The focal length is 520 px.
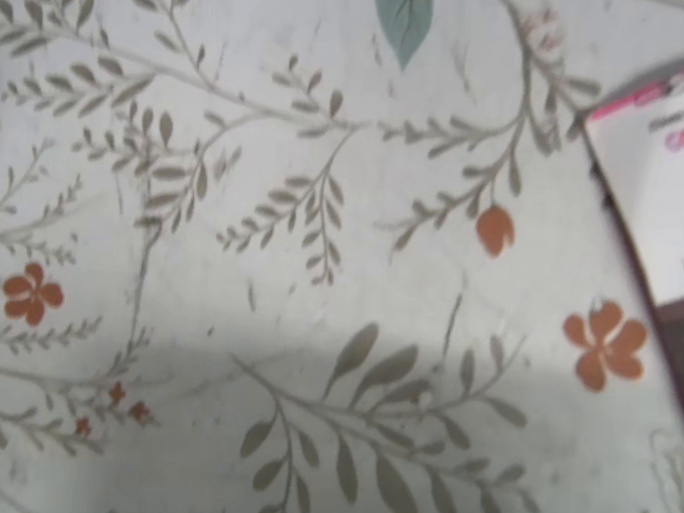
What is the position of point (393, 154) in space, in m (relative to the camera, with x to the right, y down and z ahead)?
(0.011, -0.021, 0.125)

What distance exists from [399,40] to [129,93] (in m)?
0.07

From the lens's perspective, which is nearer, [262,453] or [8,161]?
[262,453]

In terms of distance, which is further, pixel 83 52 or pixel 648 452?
pixel 83 52

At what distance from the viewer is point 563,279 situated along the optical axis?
11.6 cm

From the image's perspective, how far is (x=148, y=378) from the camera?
0.11m

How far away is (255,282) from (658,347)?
0.09 metres

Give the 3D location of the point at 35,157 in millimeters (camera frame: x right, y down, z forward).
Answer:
(-78, -23, 127)

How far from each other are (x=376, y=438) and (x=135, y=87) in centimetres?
9.9

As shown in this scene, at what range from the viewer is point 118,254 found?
120 millimetres

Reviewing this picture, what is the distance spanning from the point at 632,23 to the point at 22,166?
0.485 feet

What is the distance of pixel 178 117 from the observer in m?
0.13

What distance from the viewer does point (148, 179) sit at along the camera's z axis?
12.5 cm

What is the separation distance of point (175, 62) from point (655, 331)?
0.405 feet

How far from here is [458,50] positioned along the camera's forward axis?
0.435 feet

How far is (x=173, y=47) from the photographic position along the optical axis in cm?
13.5

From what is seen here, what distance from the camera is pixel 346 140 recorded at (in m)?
0.13

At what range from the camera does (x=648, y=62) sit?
131mm

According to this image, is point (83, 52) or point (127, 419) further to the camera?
point (83, 52)

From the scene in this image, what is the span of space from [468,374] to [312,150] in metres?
0.06

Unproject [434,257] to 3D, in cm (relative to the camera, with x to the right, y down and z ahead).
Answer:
(1.9, 0.1, 11.8)
